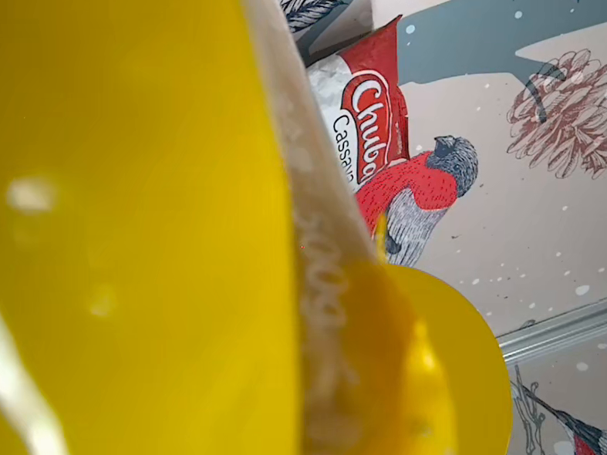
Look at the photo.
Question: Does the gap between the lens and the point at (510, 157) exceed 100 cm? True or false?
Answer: False.

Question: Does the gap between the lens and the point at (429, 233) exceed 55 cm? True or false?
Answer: True.

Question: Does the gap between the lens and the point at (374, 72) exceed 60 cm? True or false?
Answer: False.

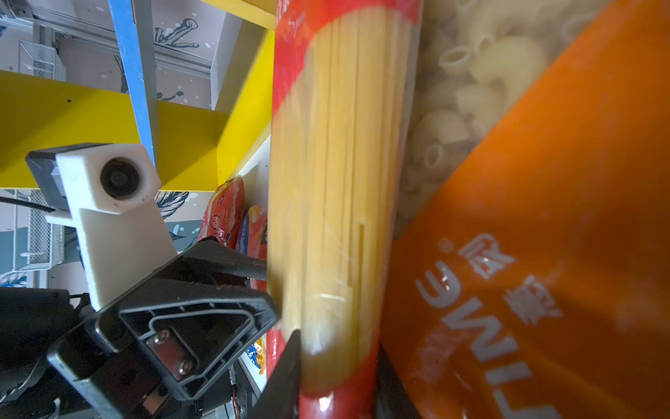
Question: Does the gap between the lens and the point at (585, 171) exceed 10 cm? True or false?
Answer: False.

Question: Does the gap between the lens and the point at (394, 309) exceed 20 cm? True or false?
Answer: False.

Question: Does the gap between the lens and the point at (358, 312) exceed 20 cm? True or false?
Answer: False.

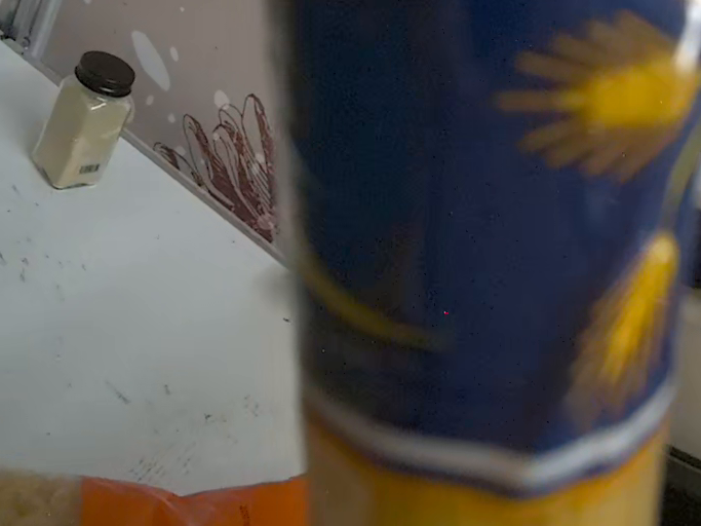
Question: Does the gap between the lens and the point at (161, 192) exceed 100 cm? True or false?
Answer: False.

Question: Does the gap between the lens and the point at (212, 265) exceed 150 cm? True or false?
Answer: False.

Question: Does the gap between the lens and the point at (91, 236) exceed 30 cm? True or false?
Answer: True.

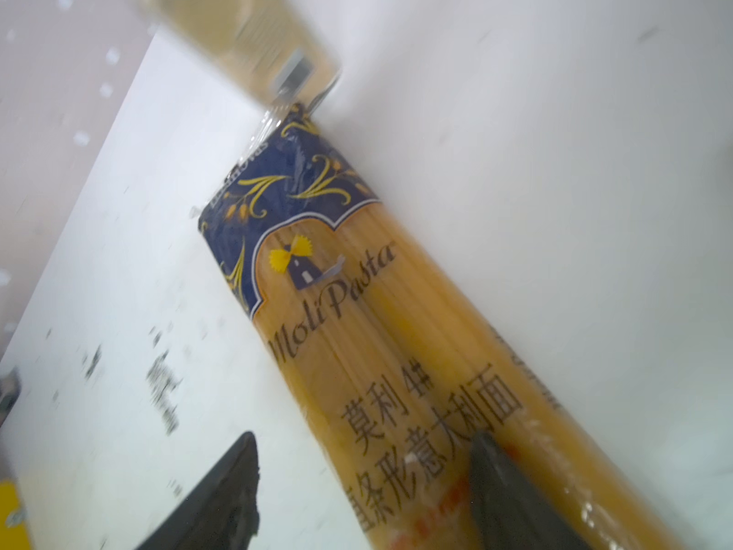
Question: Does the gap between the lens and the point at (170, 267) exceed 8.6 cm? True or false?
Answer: True.

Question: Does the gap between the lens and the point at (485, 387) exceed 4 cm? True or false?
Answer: True.

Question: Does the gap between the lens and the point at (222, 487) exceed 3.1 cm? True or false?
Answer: True.

